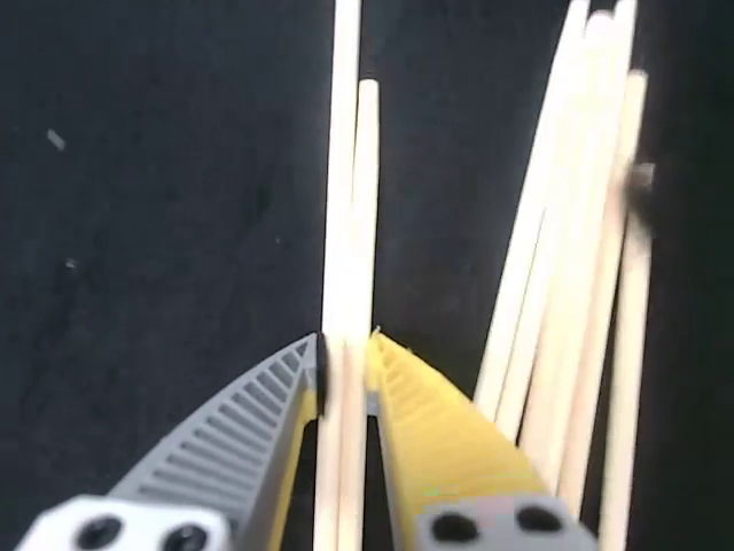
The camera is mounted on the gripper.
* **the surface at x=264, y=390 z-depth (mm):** 113
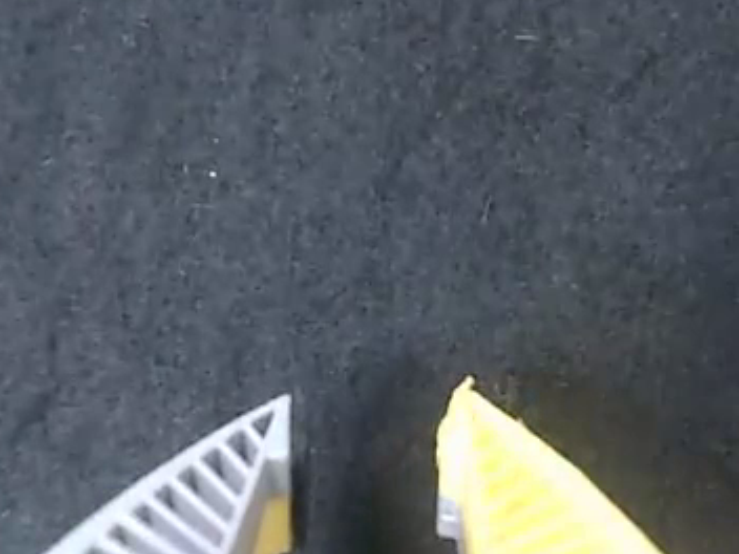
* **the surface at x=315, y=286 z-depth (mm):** 144
